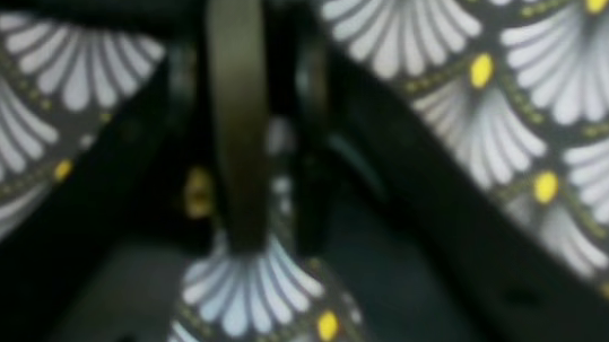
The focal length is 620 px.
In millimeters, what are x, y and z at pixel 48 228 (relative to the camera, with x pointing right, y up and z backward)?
(-28, -6, -67)

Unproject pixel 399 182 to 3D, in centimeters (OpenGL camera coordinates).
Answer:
(1.1, -0.1, -7.5)

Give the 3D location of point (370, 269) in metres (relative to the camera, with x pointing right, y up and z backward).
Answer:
(0.008, -0.013, -0.085)

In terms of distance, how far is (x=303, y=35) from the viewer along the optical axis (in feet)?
0.314

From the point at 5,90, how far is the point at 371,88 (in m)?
0.071

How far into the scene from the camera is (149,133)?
0.270ft

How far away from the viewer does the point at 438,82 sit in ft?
0.418

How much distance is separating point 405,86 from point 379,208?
56mm

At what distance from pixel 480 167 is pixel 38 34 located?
3.65 inches

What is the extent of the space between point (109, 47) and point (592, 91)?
98 mm

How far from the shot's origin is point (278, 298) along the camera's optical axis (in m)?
0.136

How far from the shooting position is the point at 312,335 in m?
0.139

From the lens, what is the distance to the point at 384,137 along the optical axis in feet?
0.268

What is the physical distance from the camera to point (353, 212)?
87 millimetres

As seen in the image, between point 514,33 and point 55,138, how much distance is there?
0.094 metres

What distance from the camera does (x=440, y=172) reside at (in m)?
0.077

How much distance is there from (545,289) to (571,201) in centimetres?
8.2

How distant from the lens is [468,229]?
0.227 feet
